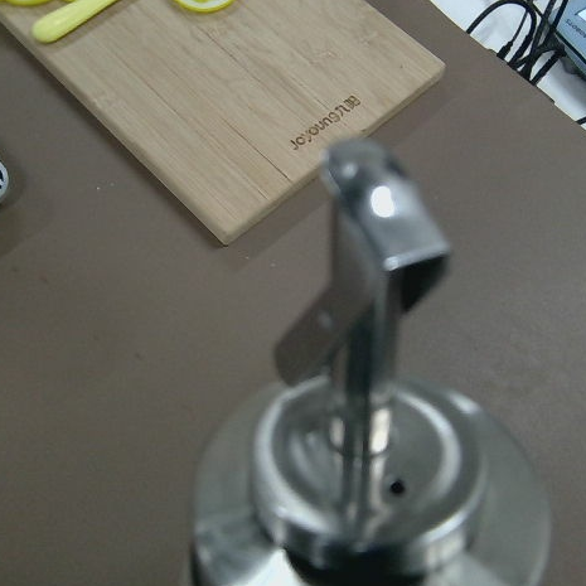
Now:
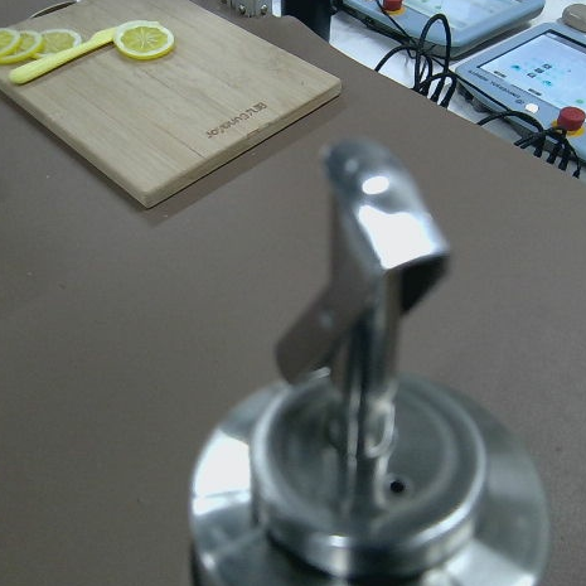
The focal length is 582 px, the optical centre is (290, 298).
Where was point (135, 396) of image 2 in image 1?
hidden
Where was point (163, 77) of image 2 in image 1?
[228, 44]
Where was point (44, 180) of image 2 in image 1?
[95, 194]
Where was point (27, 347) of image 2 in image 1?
[109, 441]
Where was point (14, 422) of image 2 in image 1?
[110, 543]
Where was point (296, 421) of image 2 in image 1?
moved
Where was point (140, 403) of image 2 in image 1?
hidden
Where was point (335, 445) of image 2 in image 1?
moved
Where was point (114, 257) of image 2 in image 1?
[194, 317]
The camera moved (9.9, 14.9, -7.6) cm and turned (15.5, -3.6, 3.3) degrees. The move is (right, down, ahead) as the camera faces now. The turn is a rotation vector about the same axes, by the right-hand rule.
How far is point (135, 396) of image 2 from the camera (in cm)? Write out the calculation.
Same point in image 1: hidden, so can't triangulate
Depth by eye ≈ 37.2 cm
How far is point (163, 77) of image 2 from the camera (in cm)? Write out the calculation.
Same point in image 1: (228, 44)
Lens distortion: small
With the camera's turn undone = (228, 44) rotated by (-15.5, 3.6, -3.3) degrees = (259, 219)
Parallax in y = 219 − 77 = 142 px
Pixels from centre = 219 − 298 = -79 px
Depth = (focal length × move down − pixels from centre × move ahead) / parallax = (582 × 14.9 − (-79) × (-7.6)) / 142 = (8671.8 − 600.4) / 142 = 8071.4 / 142 = 56.8 cm
